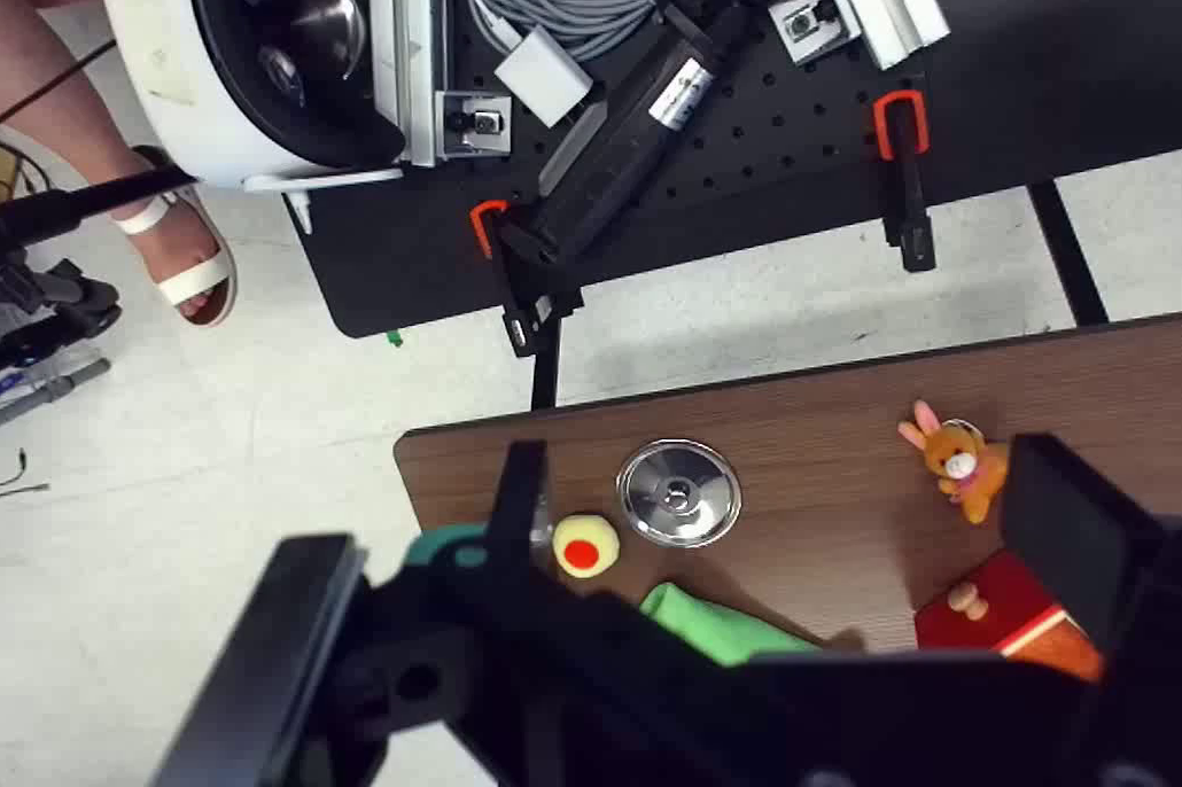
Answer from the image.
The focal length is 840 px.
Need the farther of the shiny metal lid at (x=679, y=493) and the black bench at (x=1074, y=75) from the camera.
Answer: The shiny metal lid.
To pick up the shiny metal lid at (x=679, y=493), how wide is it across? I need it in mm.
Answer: 97 millimeters.
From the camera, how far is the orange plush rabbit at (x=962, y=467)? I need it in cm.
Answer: 58.6 centimeters.
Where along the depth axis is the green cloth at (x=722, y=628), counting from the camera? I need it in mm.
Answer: 669 millimeters.
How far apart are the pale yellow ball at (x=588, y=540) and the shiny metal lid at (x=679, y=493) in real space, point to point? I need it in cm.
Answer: 8.2 centimeters.
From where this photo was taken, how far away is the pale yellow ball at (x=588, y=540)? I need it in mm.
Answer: 665 millimeters.
